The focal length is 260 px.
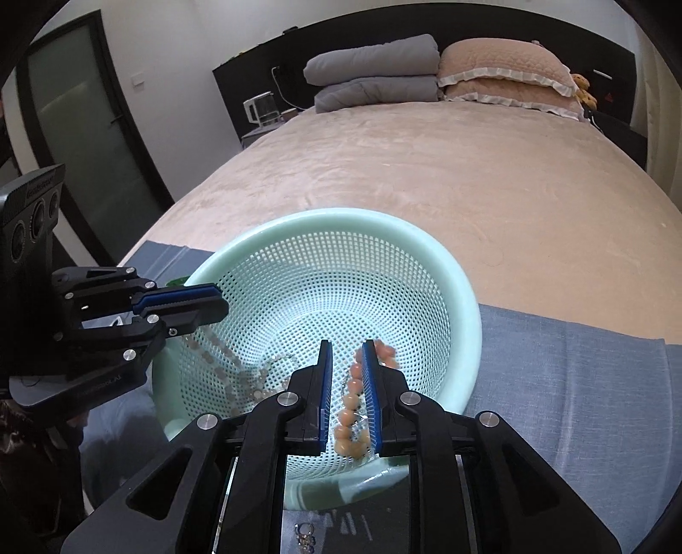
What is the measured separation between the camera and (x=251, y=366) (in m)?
0.207

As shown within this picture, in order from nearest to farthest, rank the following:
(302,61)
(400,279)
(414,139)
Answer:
(400,279)
(414,139)
(302,61)

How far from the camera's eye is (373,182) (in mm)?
391

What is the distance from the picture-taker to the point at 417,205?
12.65 inches

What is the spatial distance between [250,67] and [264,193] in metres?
1.697

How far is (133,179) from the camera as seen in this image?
1.164 metres

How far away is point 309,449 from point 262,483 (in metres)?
0.021

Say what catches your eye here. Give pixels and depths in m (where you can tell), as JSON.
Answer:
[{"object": "pale bead necklace", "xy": [239, 370]}, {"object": "mint-green perforated basket", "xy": [464, 298], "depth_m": 0.127}, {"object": "blue cloth", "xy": [575, 383]}, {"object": "pink bead bracelet", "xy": [350, 396]}]

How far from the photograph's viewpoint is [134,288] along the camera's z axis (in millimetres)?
129

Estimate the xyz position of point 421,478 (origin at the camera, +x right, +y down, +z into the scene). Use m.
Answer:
(0.019, 0.045, 0.046)

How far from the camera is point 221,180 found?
25.65 inches

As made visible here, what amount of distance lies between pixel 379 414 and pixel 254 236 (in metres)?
0.178

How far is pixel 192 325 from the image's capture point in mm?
128

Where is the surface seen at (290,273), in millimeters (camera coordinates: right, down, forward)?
(-45, -9, 235)

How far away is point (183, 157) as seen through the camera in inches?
57.58

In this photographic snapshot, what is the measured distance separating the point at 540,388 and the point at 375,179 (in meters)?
0.365

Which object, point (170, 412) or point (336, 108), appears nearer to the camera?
point (170, 412)

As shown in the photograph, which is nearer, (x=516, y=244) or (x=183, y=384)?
(x=183, y=384)
